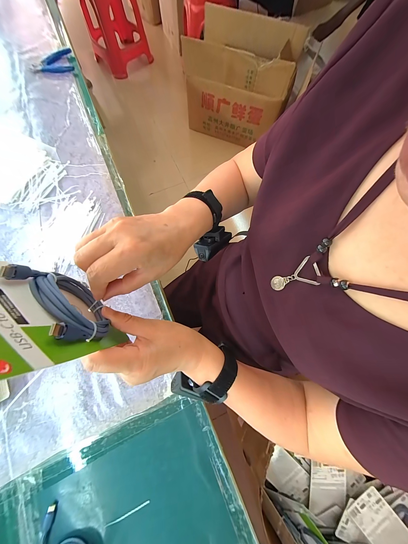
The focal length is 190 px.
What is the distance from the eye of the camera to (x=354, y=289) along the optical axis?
16.7 centimetres

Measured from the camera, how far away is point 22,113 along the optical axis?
0.464 metres

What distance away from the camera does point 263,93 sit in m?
1.046

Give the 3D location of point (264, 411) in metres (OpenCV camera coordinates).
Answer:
(0.076, 0.174, 0.236)

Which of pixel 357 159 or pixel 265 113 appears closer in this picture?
pixel 357 159

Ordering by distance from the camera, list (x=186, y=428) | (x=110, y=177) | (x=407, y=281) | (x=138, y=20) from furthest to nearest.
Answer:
(x=138, y=20), (x=110, y=177), (x=186, y=428), (x=407, y=281)

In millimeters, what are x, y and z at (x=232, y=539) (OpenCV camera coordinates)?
(41, 380, 268)

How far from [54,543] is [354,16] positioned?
9.009 ft

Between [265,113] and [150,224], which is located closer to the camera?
[150,224]

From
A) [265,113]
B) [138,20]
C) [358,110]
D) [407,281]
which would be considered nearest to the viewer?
[407,281]

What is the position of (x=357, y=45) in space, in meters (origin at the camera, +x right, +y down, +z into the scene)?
(0.120, -0.178, 0.148)

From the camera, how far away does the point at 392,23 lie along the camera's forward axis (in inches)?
5.32

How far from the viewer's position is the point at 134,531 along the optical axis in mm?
269

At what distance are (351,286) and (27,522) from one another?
20.73 inches

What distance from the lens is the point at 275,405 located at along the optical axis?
0.240 metres

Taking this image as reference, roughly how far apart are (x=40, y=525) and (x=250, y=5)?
7.677 feet

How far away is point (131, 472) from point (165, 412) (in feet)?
0.301

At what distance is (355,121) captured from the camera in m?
0.159

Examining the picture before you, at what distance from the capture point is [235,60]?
38.03 inches

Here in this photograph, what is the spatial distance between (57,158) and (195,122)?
1232mm

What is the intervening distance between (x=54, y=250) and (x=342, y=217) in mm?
459

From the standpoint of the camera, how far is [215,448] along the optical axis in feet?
0.968

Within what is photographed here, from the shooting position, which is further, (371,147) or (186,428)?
(186,428)
